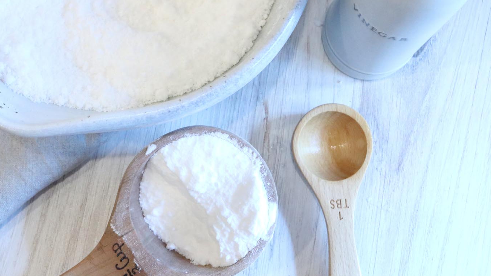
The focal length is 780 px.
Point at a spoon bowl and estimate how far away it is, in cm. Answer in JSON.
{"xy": [332, 145], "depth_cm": 49.7}
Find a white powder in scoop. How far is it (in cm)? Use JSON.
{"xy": [205, 199], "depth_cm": 45.6}
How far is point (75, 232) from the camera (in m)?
0.49
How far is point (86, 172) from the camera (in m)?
0.50
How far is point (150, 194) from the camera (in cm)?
47.2
